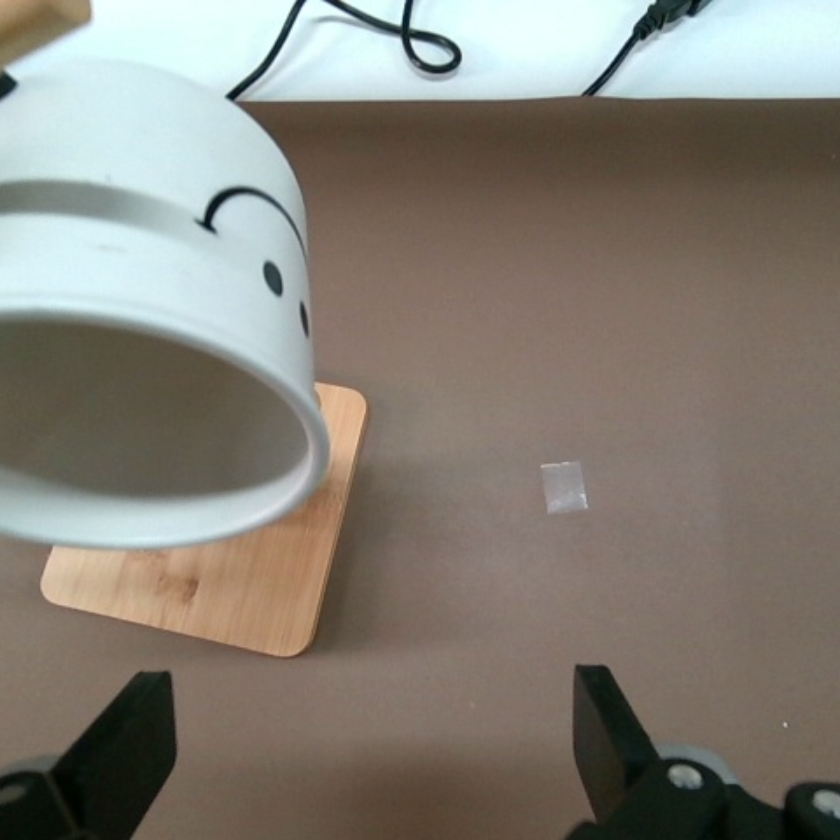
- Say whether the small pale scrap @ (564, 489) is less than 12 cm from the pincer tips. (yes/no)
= No.
